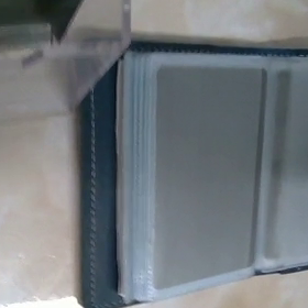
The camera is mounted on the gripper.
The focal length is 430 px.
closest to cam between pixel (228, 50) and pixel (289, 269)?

Pixel (228, 50)

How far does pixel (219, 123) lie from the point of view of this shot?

175 mm

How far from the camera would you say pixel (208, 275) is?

183 mm

